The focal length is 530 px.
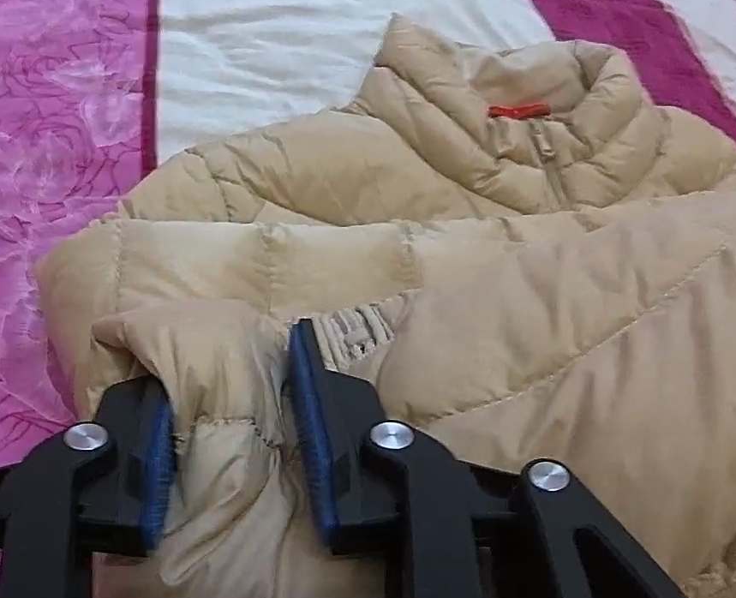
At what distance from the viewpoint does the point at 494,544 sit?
0.256 feet

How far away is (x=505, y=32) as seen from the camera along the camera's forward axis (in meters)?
0.323

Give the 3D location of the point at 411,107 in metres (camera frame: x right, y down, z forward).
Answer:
(0.024, -0.091, 0.241)

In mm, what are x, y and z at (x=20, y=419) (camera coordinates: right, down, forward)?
(-133, 54, 172)

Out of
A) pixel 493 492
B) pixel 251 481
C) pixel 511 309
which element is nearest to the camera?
pixel 493 492

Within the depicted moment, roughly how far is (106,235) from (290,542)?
11.2 cm

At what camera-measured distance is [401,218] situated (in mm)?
225

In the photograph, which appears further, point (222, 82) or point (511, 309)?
point (222, 82)

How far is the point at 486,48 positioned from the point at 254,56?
0.154 meters

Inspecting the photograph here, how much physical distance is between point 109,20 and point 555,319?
0.989ft

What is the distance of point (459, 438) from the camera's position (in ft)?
0.460

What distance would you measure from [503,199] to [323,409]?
0.575 ft

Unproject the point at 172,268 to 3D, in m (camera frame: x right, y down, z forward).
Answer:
(-0.060, -0.009, 0.152)

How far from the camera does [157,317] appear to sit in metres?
0.114

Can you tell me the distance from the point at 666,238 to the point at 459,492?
0.526 feet

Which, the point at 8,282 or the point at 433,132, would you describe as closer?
the point at 8,282

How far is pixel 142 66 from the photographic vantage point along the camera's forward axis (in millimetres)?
255

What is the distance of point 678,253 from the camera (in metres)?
0.183

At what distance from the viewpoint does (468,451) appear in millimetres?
138

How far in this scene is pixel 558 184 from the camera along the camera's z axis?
254 mm

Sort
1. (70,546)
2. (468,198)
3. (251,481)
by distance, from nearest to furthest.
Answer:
1. (70,546)
2. (251,481)
3. (468,198)

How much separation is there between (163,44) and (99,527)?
0.932 feet

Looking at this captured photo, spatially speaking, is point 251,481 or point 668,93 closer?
point 251,481
